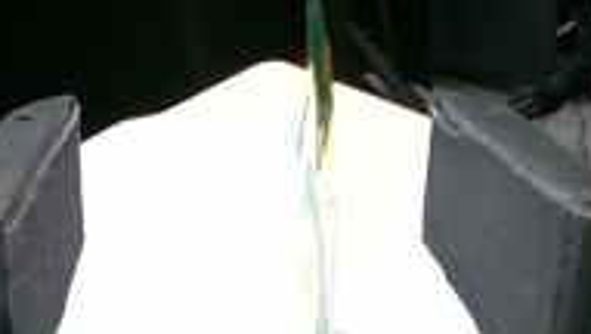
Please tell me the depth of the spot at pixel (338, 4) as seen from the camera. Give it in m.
1.5
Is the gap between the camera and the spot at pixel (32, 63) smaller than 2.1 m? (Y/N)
Y
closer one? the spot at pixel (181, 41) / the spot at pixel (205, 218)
spot at pixel (205, 218)
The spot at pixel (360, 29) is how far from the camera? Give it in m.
1.6
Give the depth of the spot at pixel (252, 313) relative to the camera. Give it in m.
0.4
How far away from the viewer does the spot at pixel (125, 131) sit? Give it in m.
0.6
